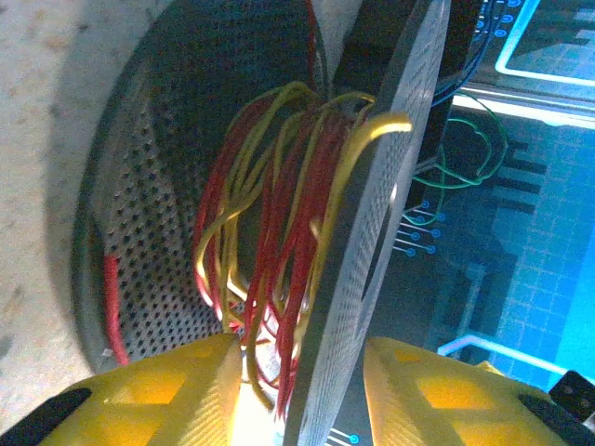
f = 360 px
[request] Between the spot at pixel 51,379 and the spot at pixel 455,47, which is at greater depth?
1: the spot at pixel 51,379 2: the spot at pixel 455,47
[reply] 2
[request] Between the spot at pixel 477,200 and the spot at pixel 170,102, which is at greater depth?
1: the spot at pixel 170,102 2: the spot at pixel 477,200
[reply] 2
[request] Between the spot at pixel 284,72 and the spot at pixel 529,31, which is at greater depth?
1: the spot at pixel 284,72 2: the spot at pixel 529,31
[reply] 2
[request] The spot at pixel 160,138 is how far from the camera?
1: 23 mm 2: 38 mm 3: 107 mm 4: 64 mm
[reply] 3
